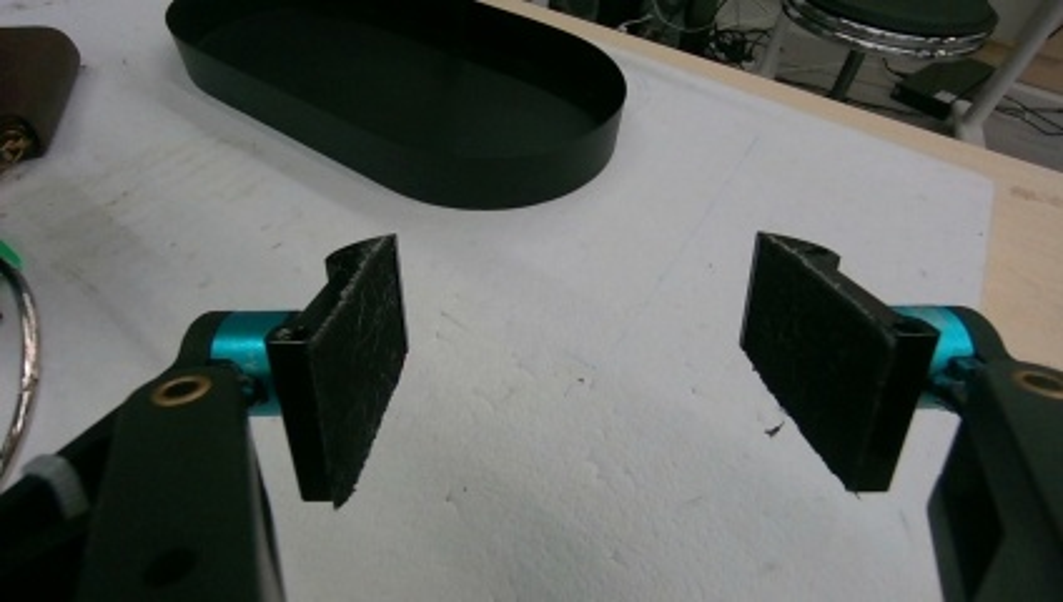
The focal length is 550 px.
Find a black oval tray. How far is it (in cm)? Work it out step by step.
Position in the image: (452, 96)
Endpoints: (229, 104), (623, 104)
Span in the image = 623 - 229 = 394 px
Actual span: about 22.0 cm
Depth = focal length * actual span / span in the image = 550 * 22.0 / 394 = 30.7 cm
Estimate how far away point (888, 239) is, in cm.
26.4
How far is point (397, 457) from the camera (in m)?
0.176
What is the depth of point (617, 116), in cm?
27.1
